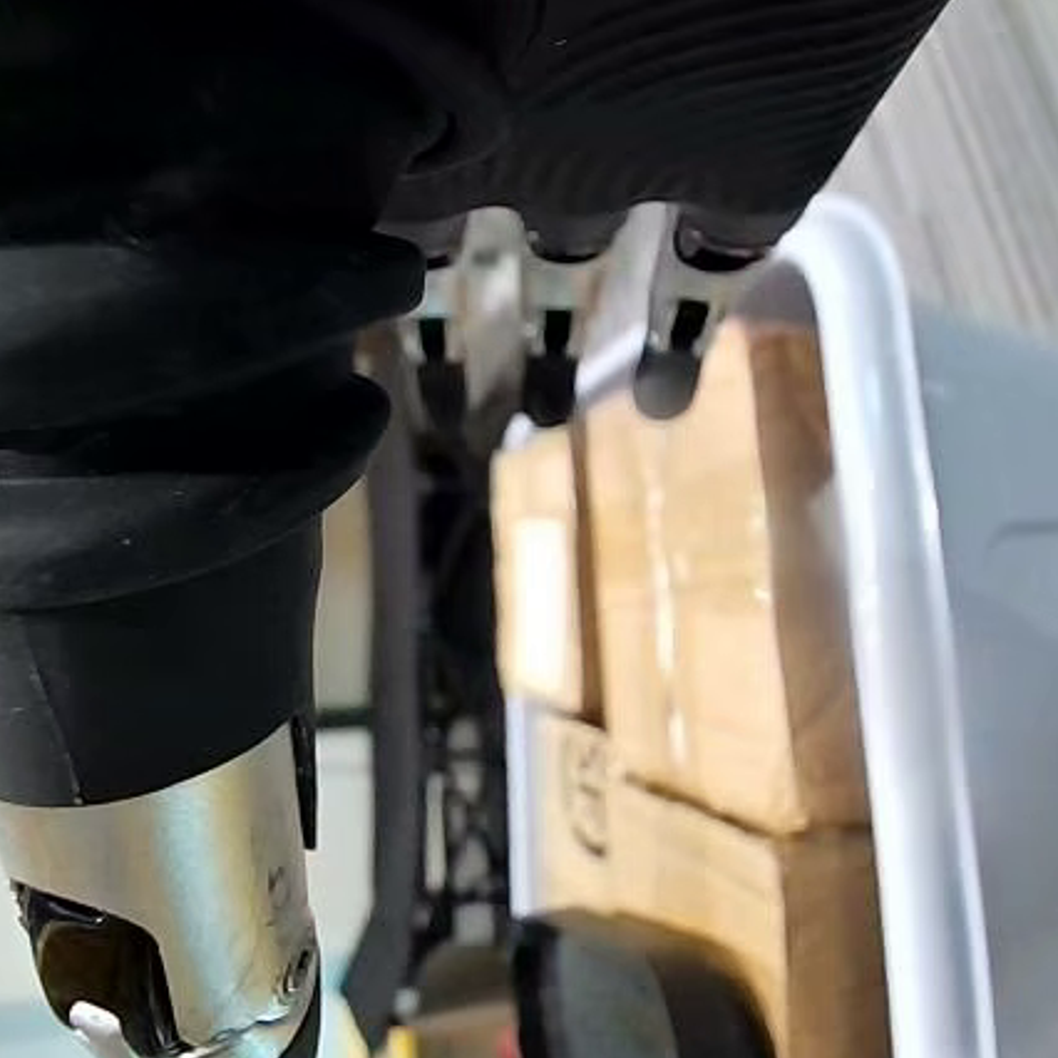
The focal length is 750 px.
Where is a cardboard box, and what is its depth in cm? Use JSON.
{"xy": [791, 905], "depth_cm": 28.7}
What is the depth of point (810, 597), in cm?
30.5
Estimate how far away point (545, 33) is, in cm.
6.0
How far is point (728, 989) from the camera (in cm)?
30.1
